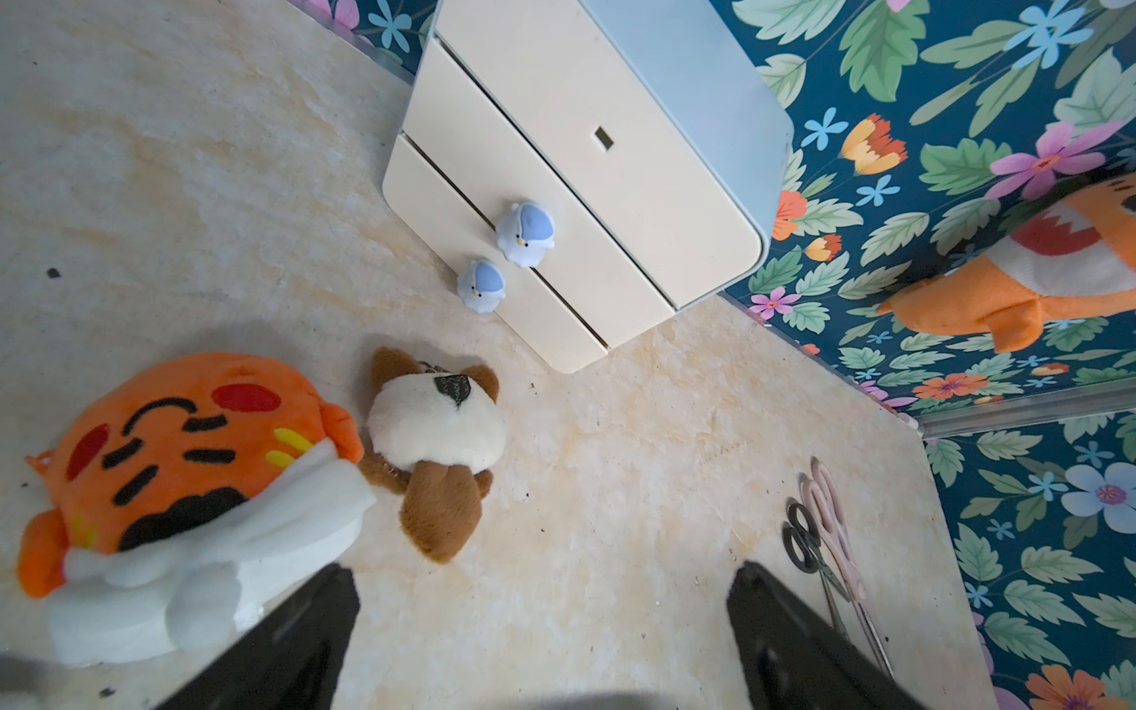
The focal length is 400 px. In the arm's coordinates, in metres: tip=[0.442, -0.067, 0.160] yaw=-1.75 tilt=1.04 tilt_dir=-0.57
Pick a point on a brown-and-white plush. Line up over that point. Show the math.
Brown-and-white plush: pixel (437, 444)
Where the gripper would land: (397, 574)
Offset right in the image ≈ 0.000 m
Offset up in the image ≈ 0.055 m
Image right, in the arm's axes = (cos(yaw), sin(yaw)) = (cos(-1.75), sin(-1.75)) = (-0.178, -0.984)
Image up, in the arm's axes = (-sin(yaw), cos(yaw)) = (0.984, -0.178)
Move = offset right × image right + offset up × image up = 0.000 × (-0.178, -0.984) + 0.055 × (0.984, -0.178) = (0.054, -0.010) m
Target = tip + move = (0.442, -0.067) + (0.054, -0.010) = (0.496, -0.077) m
Length of the move = √(0.054² + (-0.010)²) = 0.055 m
Lined up already (within 0.02 m)? 0.055 ≥ 0.02, so no
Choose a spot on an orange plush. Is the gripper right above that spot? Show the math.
Orange plush: pixel (178, 456)
Where the gripper would land: (397, 574)
Offset right in the image ≈ -0.091 m
Offset up in the image ≈ 0.034 m
Image right, in the arm's axes = (cos(yaw), sin(yaw)) = (cos(-1.75), sin(-1.75)) = (-0.178, -0.984)
Image up, in the arm's axes = (-sin(yaw), cos(yaw)) = (0.984, -0.178)
Move = offset right × image right + offset up × image up = -0.091 × (-0.178, -0.984) + 0.034 × (0.984, -0.178) = (0.050, 0.083) m
Target = tip + move = (0.442, -0.067) + (0.050, 0.083) = (0.492, 0.016) m
Length of the move = √(0.050² + 0.083²) = 0.097 m
Lined up (within 0.02 m)? 0.097 ≥ 0.02, so no
